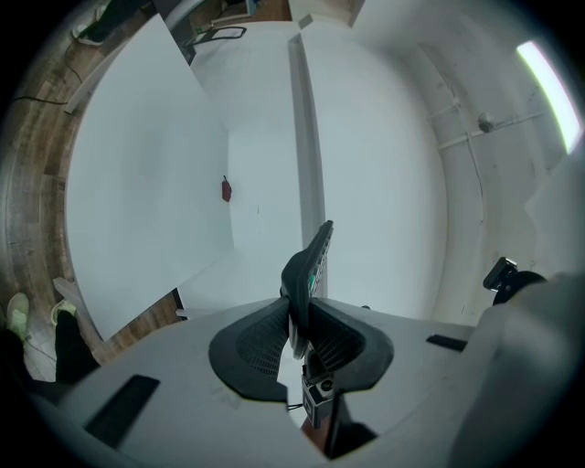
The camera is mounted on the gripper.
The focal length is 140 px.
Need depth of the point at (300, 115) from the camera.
87.6 centimeters

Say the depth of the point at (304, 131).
89.6 centimeters

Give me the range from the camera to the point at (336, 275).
89.1 centimeters

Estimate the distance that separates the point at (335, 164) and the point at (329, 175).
9.2 centimeters

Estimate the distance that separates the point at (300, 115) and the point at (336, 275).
121.9 centimeters

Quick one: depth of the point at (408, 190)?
87.4 centimeters

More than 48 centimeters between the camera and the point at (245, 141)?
Yes

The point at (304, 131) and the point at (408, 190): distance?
91.6 centimeters

